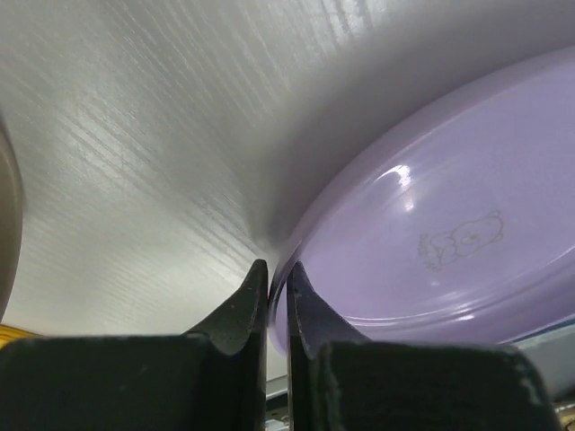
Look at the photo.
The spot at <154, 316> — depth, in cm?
approximately 18.2cm
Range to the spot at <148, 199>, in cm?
approximately 12.3cm
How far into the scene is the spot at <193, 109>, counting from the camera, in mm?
approximately 101mm
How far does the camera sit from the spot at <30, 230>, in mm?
approximately 124mm
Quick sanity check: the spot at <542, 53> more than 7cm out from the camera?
yes
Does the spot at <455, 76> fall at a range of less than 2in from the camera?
no
